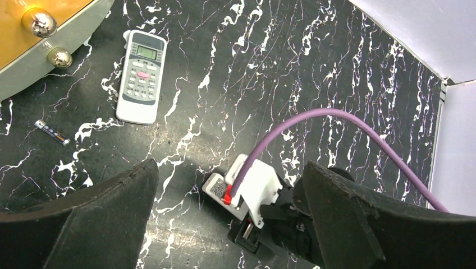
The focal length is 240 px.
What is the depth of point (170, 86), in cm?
38.1
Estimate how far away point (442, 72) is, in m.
0.752
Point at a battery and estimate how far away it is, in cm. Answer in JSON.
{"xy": [40, 123], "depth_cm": 30.3}
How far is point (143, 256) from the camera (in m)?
0.349
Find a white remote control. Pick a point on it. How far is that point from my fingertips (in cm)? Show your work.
Where the fingertips would meet: pixel (229, 165), depth ≈ 14.9 cm
White remote control: pixel (139, 91), depth ≈ 34.4 cm
Ahead = object depth − fingertip depth = 34.4 − 14.9 = 19.5 cm
Right of the fingertips ≈ -13.1 cm
Down from the fingertips ≈ -8.3 cm
Distance = √(ahead² + right² + down²) = √(19.5² + (-13.1)² + (-8.3)²) = 24.9 cm
